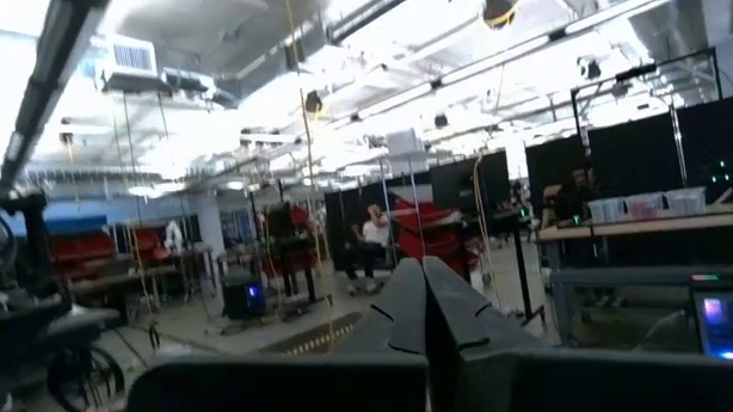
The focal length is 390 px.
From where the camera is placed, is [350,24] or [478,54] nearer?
[350,24]

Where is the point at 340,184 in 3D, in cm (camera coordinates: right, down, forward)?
(-36.7, -31.1, 564.6)

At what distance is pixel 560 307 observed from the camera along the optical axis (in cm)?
284.1

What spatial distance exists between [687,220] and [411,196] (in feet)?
8.254

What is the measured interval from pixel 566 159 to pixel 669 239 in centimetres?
91.8

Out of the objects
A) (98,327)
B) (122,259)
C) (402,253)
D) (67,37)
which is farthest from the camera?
(122,259)

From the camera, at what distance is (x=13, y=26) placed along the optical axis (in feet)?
10.001

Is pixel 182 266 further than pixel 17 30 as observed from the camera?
Yes

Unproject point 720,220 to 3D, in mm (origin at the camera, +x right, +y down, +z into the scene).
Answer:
(2045, 82, 2175)

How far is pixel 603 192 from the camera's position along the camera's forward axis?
2.922m

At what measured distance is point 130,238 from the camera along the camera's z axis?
4959mm

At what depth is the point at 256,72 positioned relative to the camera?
4245mm

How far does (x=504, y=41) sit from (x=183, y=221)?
458.4 cm

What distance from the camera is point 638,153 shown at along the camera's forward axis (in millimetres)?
2842

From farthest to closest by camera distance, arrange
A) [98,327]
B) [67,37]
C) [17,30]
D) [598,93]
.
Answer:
[598,93]
[17,30]
[67,37]
[98,327]

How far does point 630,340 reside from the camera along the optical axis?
248.6 centimetres

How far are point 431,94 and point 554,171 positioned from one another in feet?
7.613

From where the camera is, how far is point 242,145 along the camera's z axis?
546.2 centimetres

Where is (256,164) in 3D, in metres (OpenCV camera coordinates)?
(-1.580, -0.600, 5.613)

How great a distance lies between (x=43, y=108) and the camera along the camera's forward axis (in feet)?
9.389

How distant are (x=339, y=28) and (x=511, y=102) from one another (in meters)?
2.529

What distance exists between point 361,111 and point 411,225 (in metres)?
1.878

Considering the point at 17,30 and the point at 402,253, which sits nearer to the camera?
the point at 17,30
